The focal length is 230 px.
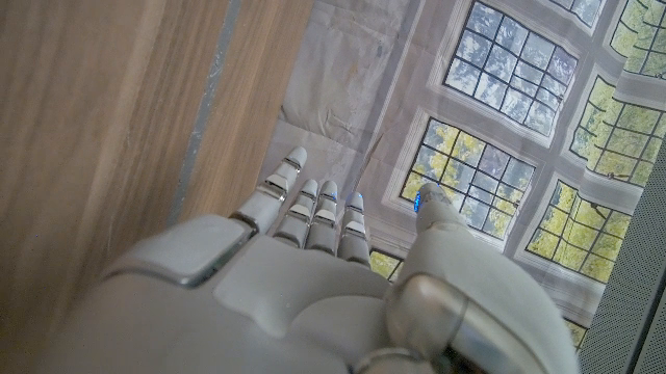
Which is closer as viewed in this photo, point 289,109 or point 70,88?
point 70,88

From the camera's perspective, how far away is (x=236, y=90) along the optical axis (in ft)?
0.87

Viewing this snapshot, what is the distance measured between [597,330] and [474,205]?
19.09 inches

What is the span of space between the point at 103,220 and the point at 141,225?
0.04m

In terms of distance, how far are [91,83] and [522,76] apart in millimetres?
659

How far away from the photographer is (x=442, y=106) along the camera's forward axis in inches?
18.75

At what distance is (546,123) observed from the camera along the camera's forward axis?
1.657 feet

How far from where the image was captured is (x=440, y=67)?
1.541ft

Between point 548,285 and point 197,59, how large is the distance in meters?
0.79

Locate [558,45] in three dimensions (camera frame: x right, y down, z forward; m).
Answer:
(0.468, -0.294, 0.489)

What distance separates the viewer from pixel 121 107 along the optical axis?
0.13 m

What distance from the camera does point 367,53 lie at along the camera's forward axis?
46.7 centimetres

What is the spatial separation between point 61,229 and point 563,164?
30.49 inches

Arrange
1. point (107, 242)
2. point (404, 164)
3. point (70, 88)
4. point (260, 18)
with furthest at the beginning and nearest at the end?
point (404, 164)
point (260, 18)
point (107, 242)
point (70, 88)

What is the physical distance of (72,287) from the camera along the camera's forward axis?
139mm

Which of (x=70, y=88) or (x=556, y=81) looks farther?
(x=556, y=81)

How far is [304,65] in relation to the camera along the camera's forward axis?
0.47m

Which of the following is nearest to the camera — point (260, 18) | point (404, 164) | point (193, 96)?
point (193, 96)

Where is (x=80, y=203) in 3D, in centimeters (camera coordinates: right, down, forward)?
(-14.2, 0.4, 12.8)

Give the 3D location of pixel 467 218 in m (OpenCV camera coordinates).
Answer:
(0.285, 0.047, 0.505)

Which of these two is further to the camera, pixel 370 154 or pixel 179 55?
pixel 370 154

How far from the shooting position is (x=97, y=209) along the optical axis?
0.14m
